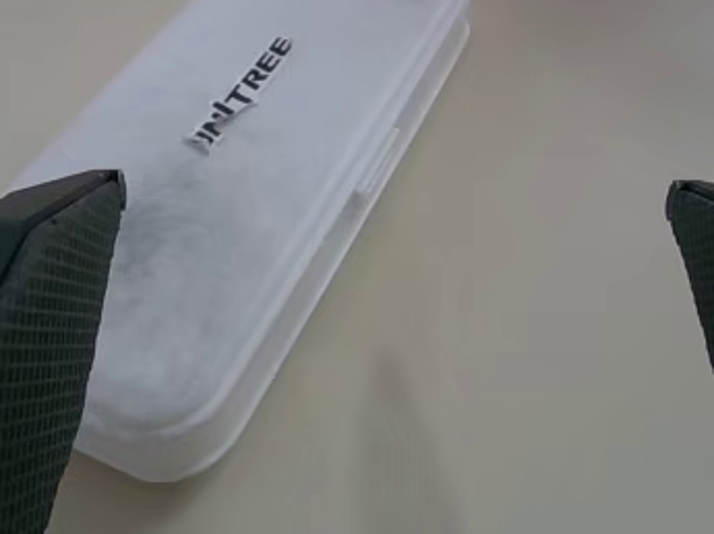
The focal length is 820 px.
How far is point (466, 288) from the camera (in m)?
0.188
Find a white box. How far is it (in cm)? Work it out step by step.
Position in the image: (338, 32)
Endpoints: (93, 103), (345, 249)
Size in the image = √((345 − 93)² + (249 − 103)²) = 291 px
Actual size ≈ 7.3 cm
Depth = focal length × actual size / size in the image = 820 × 7.3 / 291 = 20.6 cm
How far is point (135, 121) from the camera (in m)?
0.198
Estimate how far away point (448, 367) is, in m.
0.174
